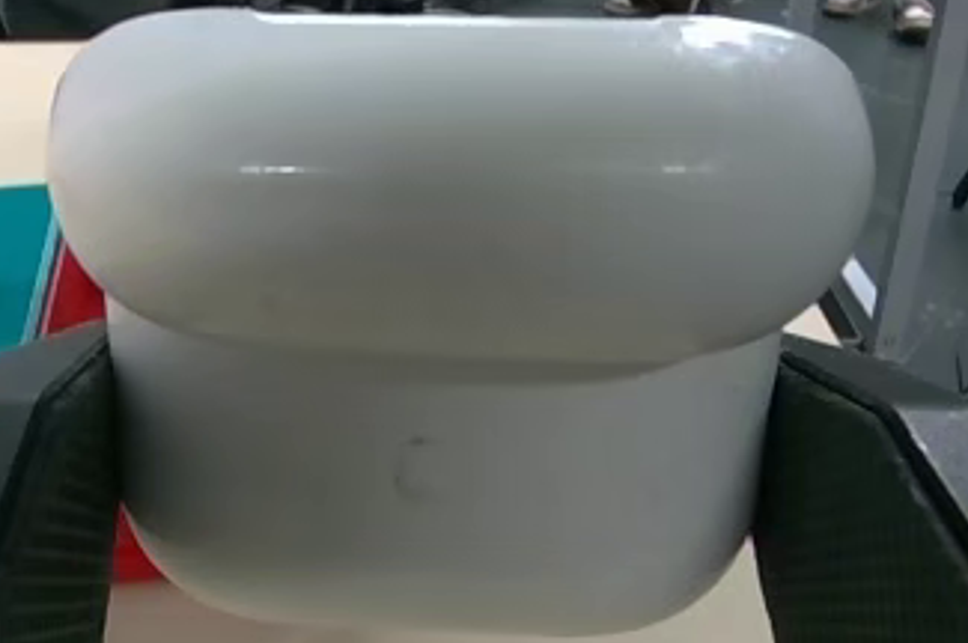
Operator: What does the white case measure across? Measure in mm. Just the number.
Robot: 49
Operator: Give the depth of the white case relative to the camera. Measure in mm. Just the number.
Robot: 76
